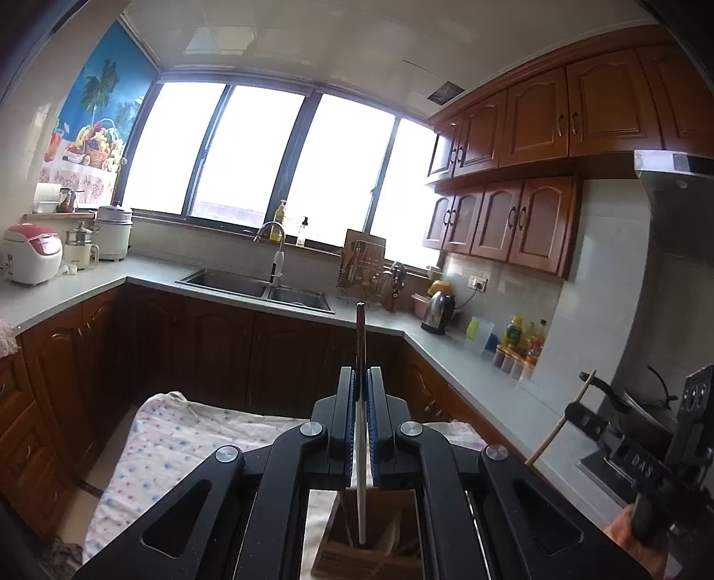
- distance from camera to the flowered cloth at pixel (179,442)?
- About 357 millimeters
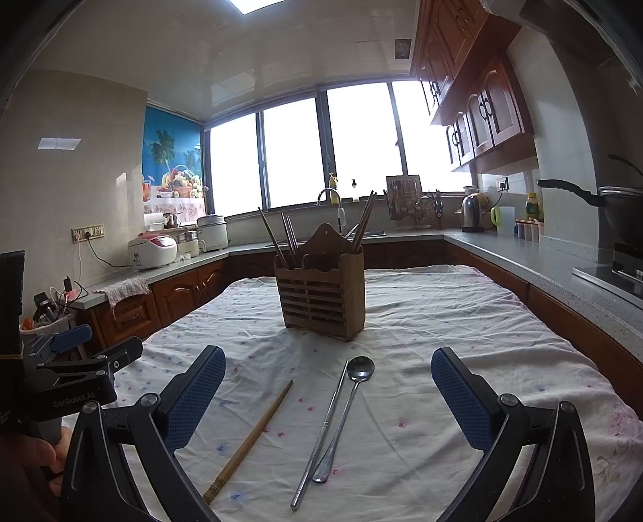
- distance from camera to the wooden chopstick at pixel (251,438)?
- About 196 millimeters
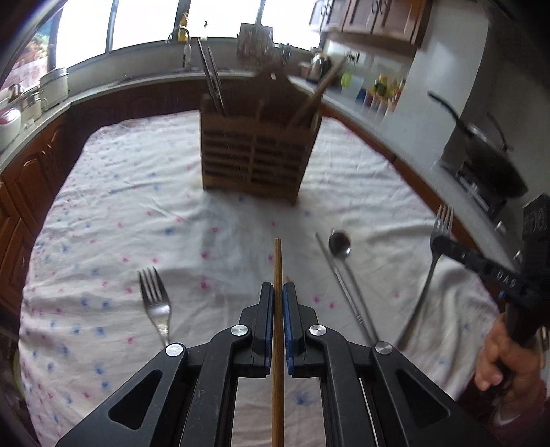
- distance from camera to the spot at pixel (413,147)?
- About 590 millimeters
